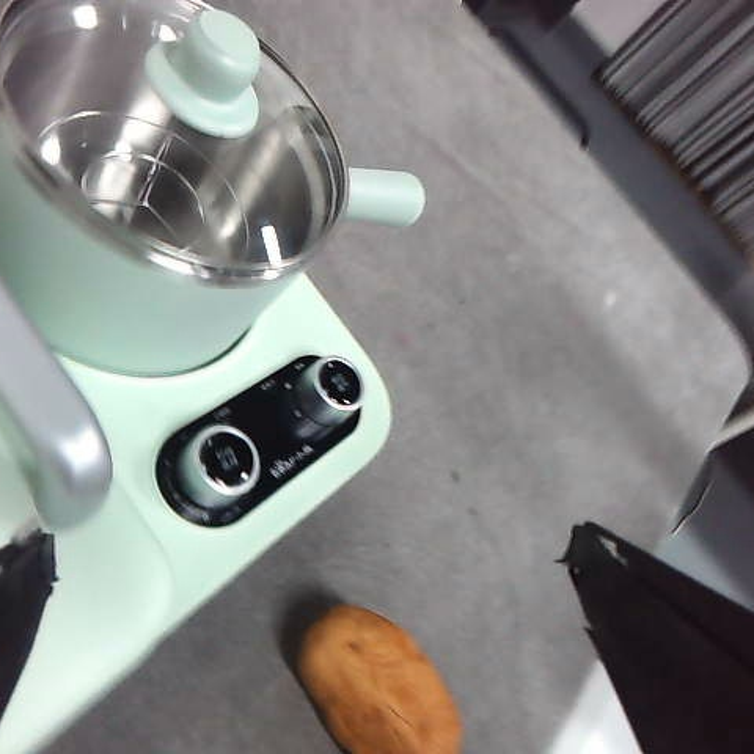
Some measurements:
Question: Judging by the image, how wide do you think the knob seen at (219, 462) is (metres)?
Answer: 0.04 m.

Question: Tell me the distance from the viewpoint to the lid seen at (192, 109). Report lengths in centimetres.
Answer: 28 cm.

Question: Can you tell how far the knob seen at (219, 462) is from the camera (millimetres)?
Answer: 317 mm.

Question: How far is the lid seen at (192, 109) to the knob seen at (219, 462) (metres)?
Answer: 0.15 m.

